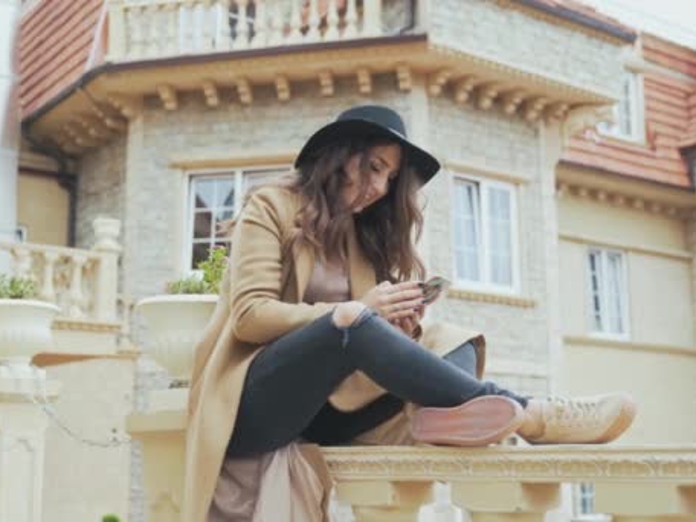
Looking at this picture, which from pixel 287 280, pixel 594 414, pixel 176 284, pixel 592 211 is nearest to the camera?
pixel 594 414

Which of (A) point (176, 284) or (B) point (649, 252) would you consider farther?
(B) point (649, 252)

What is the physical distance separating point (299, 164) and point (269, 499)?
109 cm

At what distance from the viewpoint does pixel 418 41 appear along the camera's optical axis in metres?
11.9

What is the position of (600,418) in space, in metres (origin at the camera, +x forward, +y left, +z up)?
(2.54, -0.64, -0.40)

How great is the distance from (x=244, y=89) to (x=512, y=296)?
4.37 metres

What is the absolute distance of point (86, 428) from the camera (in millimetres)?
12277

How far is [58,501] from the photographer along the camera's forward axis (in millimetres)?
12053

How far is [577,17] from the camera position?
13.6 meters

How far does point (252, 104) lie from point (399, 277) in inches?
388

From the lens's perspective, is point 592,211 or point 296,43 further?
point 592,211

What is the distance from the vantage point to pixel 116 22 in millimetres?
13063

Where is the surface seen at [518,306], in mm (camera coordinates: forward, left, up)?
(13192, -2236, -592)

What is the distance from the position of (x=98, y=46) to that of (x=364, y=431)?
38.9 feet

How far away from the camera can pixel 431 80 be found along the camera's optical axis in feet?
41.1

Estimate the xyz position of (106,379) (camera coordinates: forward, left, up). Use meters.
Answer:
(12.38, 3.01, -1.47)

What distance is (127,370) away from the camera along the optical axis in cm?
1247

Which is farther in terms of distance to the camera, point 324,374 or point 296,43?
point 296,43

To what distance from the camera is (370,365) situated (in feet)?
8.93

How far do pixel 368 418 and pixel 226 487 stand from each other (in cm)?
48

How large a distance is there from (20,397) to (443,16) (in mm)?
9111

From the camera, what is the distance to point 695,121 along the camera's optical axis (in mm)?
19130

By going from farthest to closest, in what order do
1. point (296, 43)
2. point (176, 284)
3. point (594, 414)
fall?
point (296, 43) > point (176, 284) > point (594, 414)
